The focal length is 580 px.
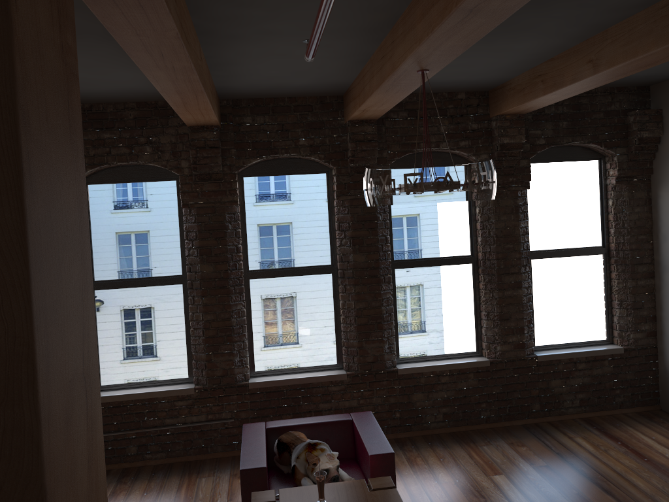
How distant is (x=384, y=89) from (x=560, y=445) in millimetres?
3708

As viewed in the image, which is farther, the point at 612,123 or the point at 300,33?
the point at 612,123

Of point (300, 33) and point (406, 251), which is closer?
point (300, 33)

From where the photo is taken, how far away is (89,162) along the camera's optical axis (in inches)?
208

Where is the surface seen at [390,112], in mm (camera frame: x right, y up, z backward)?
(545, 1093, -5642)

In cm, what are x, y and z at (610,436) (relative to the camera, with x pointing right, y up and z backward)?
(262, -202, -550)

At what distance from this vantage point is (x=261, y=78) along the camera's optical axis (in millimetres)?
4658

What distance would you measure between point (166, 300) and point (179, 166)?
1.31 meters

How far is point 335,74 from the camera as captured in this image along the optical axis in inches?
184

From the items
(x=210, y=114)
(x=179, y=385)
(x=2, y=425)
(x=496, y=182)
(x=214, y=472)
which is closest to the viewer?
(x=2, y=425)

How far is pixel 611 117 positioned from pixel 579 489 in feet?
11.8

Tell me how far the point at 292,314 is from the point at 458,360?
1.76 m

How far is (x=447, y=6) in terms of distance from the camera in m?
2.54

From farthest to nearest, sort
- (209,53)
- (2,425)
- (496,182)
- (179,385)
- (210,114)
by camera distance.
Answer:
(179,385)
(210,114)
(209,53)
(496,182)
(2,425)

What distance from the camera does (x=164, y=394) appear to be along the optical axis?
5.45 m

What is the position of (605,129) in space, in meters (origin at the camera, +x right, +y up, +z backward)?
(2.78, 0.97, -5.93)

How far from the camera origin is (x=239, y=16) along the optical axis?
3.16 meters

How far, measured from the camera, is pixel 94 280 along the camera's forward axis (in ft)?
18.2

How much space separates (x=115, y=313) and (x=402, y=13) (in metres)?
3.95

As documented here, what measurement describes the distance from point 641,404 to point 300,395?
3.61 metres

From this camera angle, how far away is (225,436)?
5543mm

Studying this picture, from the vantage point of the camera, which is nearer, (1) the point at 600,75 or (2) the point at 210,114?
(1) the point at 600,75

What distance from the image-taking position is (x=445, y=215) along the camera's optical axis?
5.98 m
